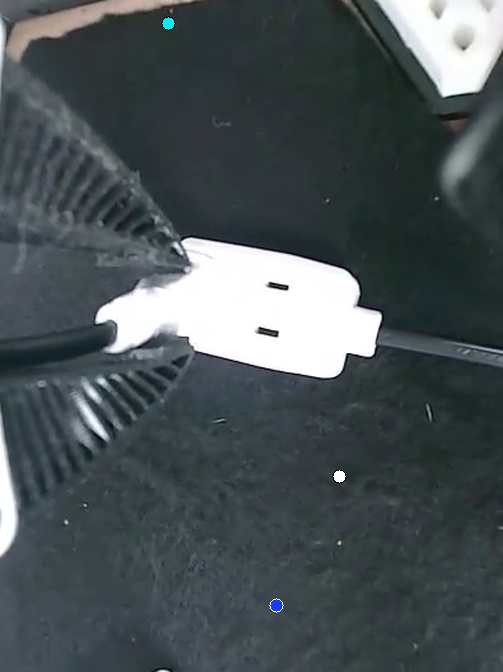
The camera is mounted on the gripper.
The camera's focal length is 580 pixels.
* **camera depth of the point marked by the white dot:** 15.0 cm
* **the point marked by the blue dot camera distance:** 15.9 cm
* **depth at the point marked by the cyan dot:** 15.8 cm
